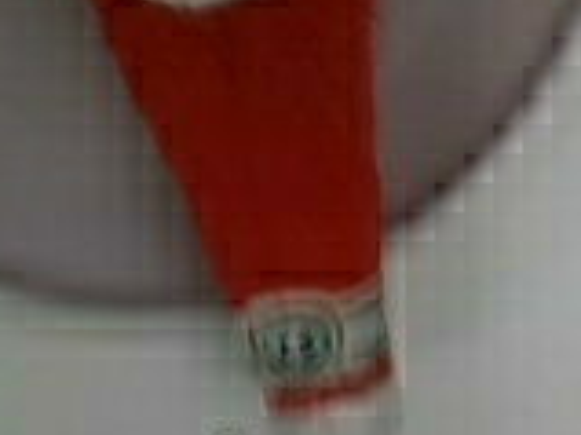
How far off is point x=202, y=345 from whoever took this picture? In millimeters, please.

294 millimeters.

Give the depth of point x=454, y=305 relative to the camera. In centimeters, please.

29.6 centimeters.

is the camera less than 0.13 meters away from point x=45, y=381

No.

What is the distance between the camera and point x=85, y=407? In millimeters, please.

291 millimeters.

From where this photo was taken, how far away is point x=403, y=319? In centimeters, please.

29.5 centimeters.

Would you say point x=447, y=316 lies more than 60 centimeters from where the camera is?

No.

